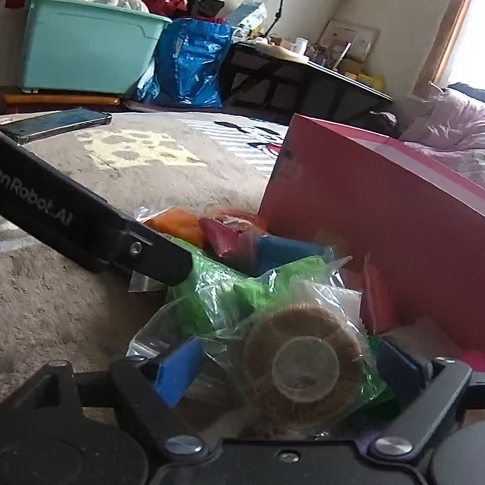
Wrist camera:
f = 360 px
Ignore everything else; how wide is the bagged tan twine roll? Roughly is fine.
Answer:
approximately 51 millimeters
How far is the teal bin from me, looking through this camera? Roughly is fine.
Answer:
approximately 822 millimeters
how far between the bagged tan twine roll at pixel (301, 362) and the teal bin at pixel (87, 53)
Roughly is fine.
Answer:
approximately 1146 millimeters
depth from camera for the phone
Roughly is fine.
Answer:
approximately 361 millimeters
